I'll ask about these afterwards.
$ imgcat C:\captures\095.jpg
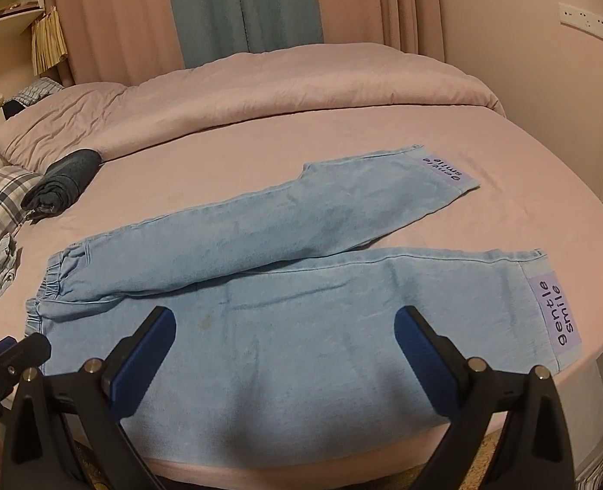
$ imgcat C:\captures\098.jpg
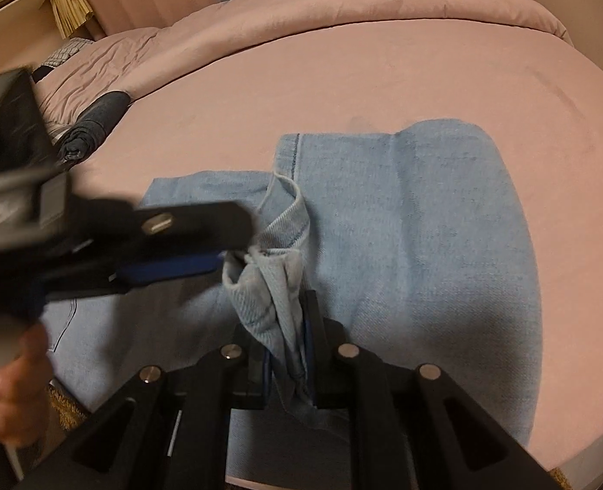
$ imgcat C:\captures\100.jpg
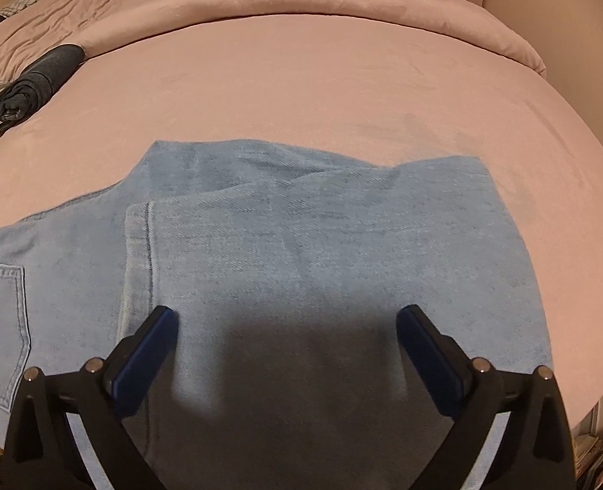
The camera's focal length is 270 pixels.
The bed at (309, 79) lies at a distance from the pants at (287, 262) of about 7.9 in.
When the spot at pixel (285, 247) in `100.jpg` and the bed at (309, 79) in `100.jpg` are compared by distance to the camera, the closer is the spot at pixel (285, 247) in `100.jpg`.
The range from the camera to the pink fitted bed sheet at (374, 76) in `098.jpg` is 10.0 in.
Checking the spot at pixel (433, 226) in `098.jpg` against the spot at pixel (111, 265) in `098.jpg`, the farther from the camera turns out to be the spot at pixel (433, 226) in `098.jpg`.
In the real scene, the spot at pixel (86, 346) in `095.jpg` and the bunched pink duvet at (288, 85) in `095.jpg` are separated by 26.3 in, point to point.
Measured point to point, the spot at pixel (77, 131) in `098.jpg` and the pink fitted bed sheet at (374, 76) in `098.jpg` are 26.4 in apart.
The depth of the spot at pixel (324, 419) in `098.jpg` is 3.9 in.
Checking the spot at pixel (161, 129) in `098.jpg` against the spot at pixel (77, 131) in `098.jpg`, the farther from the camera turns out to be the spot at pixel (77, 131) in `098.jpg`.
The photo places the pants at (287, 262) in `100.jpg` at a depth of 4.6 in.
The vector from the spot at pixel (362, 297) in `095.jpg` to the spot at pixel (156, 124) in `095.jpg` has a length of 26.5 in.
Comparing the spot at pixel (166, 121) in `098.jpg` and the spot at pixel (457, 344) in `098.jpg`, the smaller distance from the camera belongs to the spot at pixel (457, 344) in `098.jpg`.
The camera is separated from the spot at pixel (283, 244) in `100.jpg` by 4.7 in.
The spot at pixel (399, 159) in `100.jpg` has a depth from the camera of 6.7 in.
